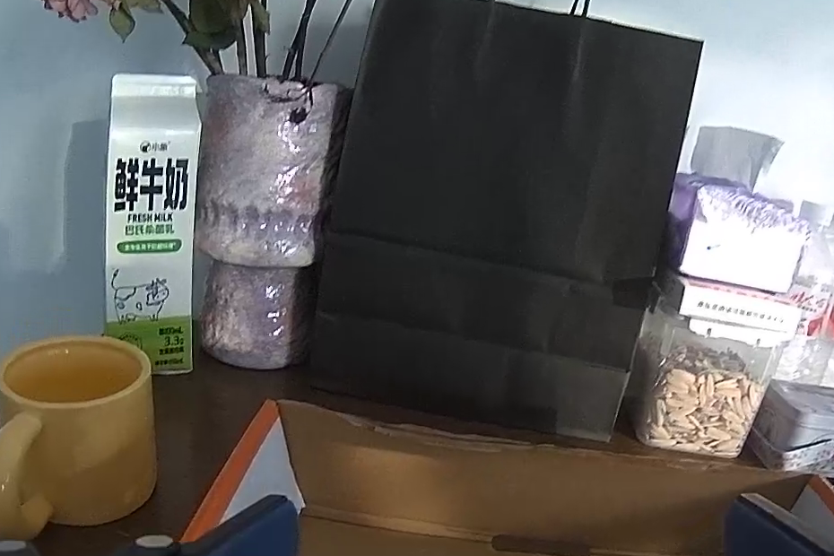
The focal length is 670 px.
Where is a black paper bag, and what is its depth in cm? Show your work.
Position in the image: (505, 204)
Opposite edges: (457, 417), (541, 9)
Apparent span = sqrt((541 - 457)^2 + (417 - 9)^2) = 417 px
True span: about 33.0 cm
Distance = focal length * true span / apparent span = 670 * 33.0 / 417 = 53.0 cm
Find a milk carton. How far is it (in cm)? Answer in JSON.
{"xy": [152, 227], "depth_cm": 44.5}
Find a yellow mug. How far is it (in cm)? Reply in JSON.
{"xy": [74, 433], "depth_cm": 28.2}
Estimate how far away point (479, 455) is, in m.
0.361
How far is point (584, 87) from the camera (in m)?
0.474
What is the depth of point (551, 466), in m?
0.366
